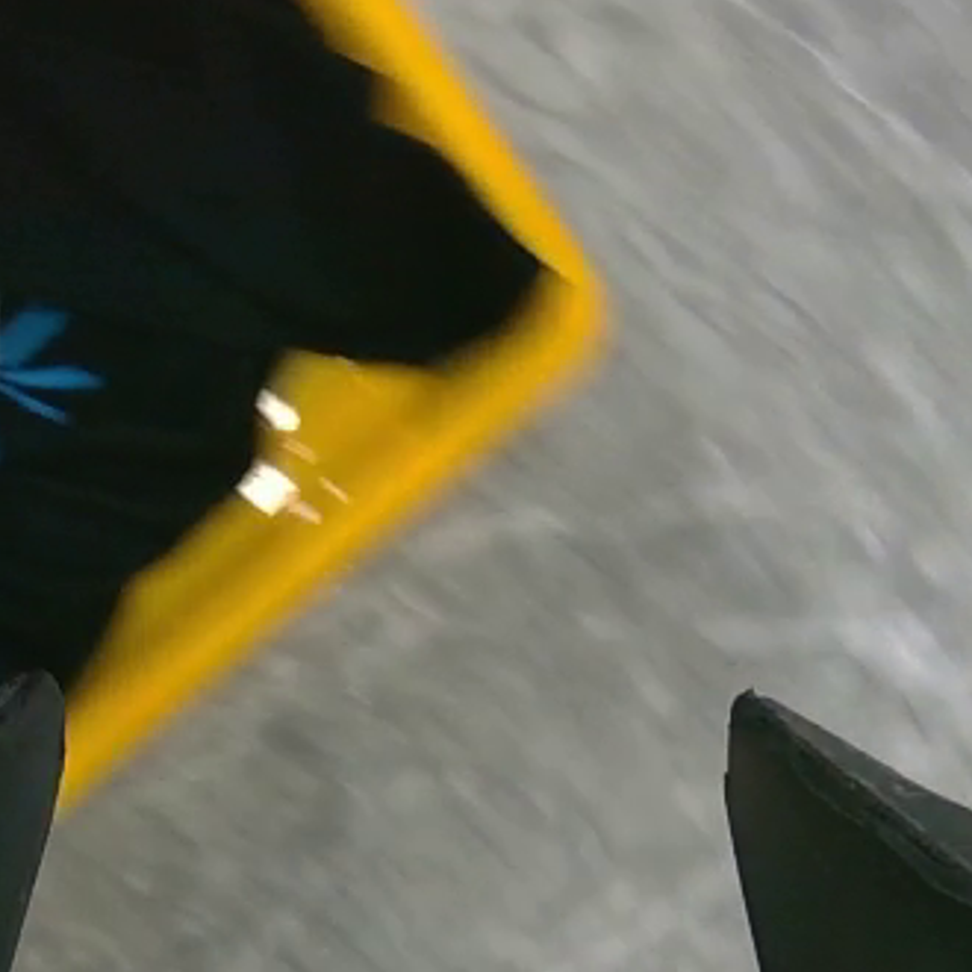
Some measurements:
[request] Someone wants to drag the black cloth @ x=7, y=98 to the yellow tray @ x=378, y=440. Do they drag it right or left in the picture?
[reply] Right.
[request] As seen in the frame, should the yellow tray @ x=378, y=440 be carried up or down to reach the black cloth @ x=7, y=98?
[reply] Up.
